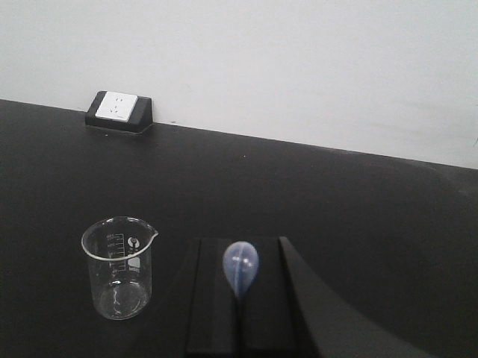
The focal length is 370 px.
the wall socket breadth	0.086 metres.
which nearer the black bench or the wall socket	The black bench.
